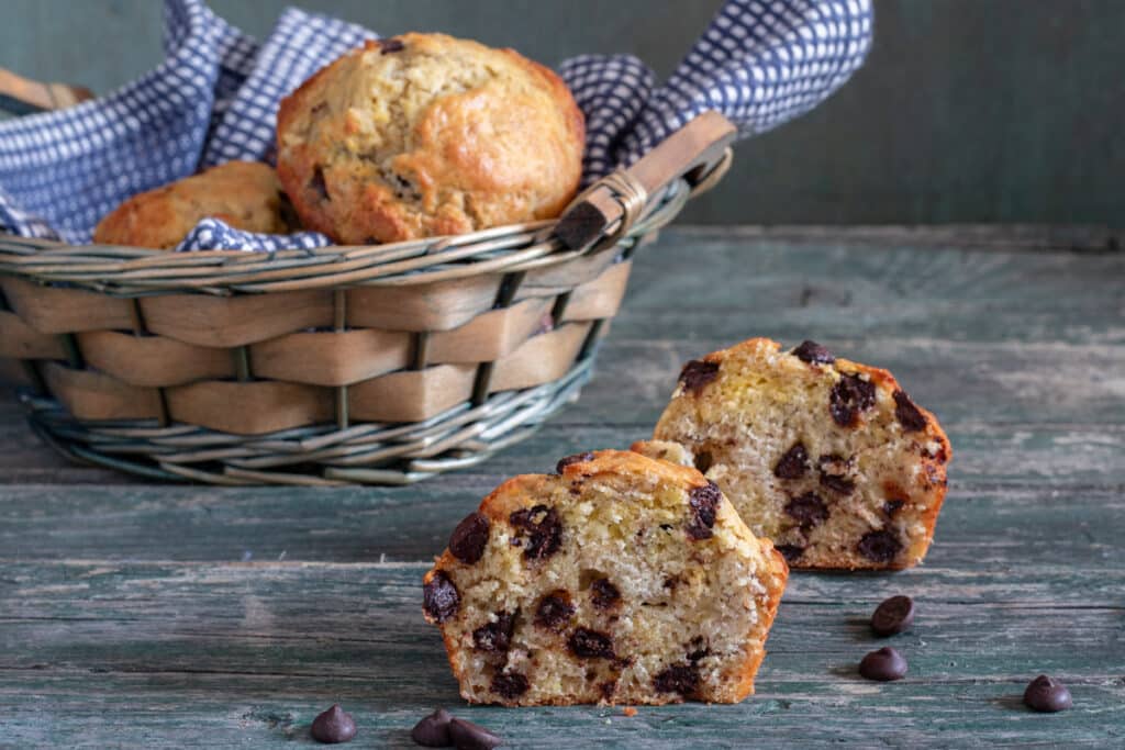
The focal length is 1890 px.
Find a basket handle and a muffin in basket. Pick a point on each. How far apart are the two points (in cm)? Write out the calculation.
Basket handle: at (649, 180), depth ~ 46.8 cm
Muffin in basket: at (427, 142), depth ~ 45.9 cm
Offset across the image ~ 5.5 cm
Depth offset = 46.8 - 45.9 = 0.9 cm
Distance = sqrt(offset across the image**2 + depth offset**2) = sqrt(5.5**2 + 0.9**2) = 5.6 cm
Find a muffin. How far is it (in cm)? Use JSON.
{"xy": [605, 590], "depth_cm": 39.5}
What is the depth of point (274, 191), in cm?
49.7
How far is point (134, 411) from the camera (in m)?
0.478
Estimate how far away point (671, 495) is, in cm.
39.0
